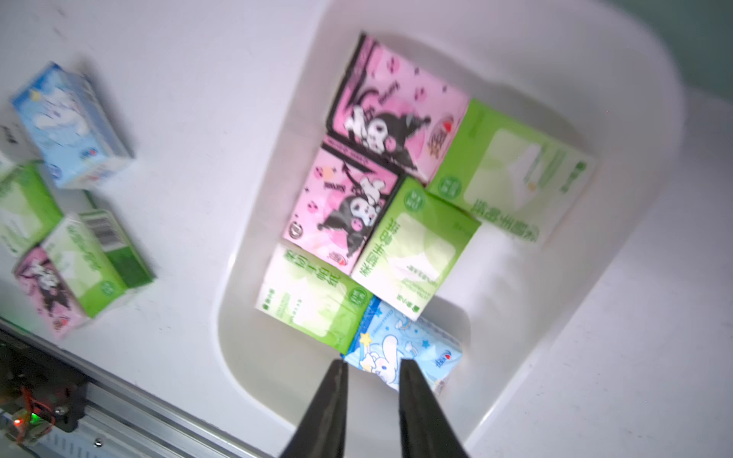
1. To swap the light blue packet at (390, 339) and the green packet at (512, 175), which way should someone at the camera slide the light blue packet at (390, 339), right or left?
right
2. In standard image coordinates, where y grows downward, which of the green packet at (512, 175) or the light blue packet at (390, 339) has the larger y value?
the light blue packet
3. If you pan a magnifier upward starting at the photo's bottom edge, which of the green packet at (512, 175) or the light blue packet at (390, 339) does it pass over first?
the light blue packet
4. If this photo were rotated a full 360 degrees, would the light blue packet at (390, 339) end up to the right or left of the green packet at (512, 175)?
left
